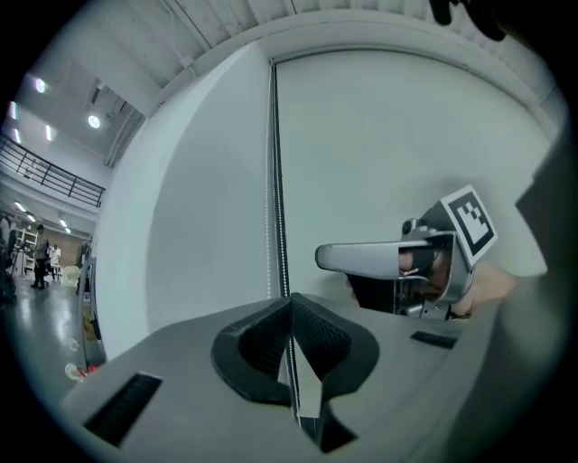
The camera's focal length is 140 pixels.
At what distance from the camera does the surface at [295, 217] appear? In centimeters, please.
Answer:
Approximately 26.6 cm.
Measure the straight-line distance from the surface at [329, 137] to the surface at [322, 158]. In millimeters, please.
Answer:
I get 71 mm.
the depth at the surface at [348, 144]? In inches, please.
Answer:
Close to 10.5 in.
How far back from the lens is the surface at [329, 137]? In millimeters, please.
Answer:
The depth is 286 mm.
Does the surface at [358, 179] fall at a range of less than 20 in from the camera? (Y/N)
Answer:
Y
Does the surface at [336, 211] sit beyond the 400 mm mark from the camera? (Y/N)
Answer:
N
